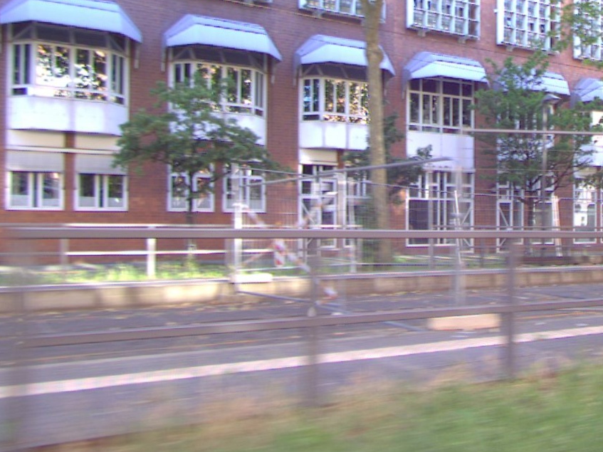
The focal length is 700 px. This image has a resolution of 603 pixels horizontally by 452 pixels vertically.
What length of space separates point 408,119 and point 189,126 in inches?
547

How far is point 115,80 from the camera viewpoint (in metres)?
28.1

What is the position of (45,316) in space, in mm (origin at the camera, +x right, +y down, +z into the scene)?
(-3362, 1163, 10201)

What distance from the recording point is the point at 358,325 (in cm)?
910

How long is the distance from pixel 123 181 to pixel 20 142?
3644 mm

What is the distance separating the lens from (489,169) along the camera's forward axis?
30.7m

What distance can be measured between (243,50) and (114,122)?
5.94 m

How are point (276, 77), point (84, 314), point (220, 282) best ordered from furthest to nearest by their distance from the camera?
point (276, 77), point (220, 282), point (84, 314)

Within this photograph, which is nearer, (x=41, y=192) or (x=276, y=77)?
(x=41, y=192)

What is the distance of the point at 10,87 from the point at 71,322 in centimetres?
1981

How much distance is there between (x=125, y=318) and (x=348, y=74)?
22997 mm

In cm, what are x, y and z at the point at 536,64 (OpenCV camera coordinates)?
(1099, -730, 3144)

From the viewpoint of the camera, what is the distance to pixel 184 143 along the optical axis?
2926 centimetres

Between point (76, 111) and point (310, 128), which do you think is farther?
point (310, 128)

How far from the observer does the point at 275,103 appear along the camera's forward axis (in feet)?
101

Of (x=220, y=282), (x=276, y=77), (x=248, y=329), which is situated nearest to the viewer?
(x=248, y=329)

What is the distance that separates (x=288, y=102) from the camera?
101 ft

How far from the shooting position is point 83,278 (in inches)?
488

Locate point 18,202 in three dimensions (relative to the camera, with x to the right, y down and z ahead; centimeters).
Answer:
(-984, -84, 2704)

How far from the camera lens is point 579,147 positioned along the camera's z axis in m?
37.3

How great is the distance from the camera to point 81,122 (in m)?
27.1

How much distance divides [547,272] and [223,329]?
9.35 m
